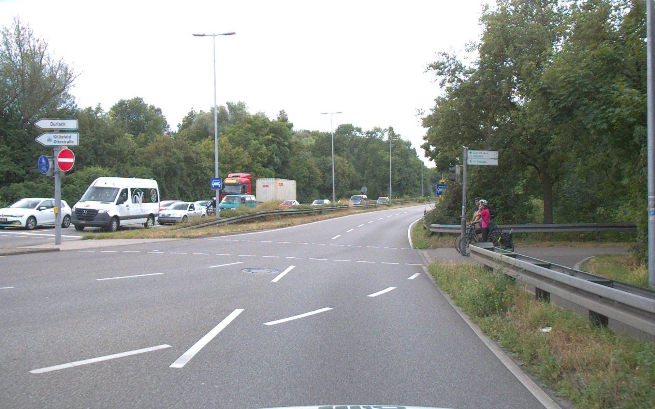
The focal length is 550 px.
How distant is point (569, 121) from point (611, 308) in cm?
954

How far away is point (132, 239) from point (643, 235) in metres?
17.9

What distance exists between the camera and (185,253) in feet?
53.3

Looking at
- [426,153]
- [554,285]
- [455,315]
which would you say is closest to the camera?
[554,285]

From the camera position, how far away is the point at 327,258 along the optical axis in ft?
53.2

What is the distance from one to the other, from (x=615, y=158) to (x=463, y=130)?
9622 millimetres

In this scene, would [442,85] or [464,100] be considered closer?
[464,100]

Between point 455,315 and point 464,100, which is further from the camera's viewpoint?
point 464,100

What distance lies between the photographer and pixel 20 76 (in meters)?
54.1

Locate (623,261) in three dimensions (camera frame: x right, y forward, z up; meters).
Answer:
(7.84, 14.85, -1.54)

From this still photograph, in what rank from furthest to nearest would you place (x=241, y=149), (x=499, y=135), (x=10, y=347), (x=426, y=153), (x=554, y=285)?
(x=241, y=149) > (x=426, y=153) > (x=499, y=135) > (x=554, y=285) > (x=10, y=347)

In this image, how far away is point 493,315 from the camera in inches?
287

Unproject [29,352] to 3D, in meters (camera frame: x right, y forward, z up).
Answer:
(-3.01, 5.46, -1.43)

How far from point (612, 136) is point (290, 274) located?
8.25 metres

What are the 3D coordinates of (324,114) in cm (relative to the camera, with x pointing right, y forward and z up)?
(-83, 5891, 886)

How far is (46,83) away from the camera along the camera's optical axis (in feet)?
173

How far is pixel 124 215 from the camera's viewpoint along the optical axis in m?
27.7

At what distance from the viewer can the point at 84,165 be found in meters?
51.6

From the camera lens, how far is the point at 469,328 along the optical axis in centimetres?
720

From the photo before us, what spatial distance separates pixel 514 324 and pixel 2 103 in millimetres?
57614

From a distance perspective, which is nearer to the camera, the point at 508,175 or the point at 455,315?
the point at 455,315

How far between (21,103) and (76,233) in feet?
121

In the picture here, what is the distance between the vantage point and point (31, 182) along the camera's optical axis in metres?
46.6
